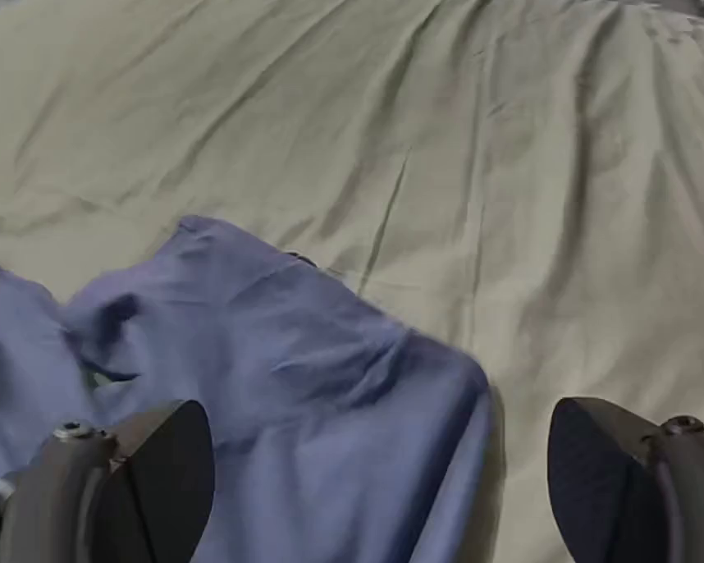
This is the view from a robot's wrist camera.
Question: What's the z-distance of the spot at pixel 393,16 from the camera (centimeters)? Leave out the unit.
Answer: 59.9

Question: Tell me whether the spot at pixel 129,338 is closer to the camera than the spot at pixel 426,458.
Answer: Nope.

Question: The spot at pixel 89,232 vs the spot at pixel 538,395: is the first one farther from the camera?
Answer: Yep.

Question: how far away is the spot at pixel 426,458 from the spot at pixel 538,395
Answer in centimeters. Leave out the unit.
Answer: 8.1

Question: What depth does the camera see the spot at pixel 18,243 at (centimeters)? Leave out the unit.
Answer: 33.9

Question: How far off is the spot at pixel 680,351 from whoever took this picture (centimeters)? Leave out the unit.
Answer: 26.4

Question: Judging from the image, how far is the spot at pixel 393,16 from the spot at pixel 129,338 (centimeters)? Leave out the unit.
Answer: 56.7

Question: In three-dimensional space, how far apart are the spot at pixel 680,351 and the spot at pixel 89,232 (centimeters)? Leave out the unit.
Answer: 45.2

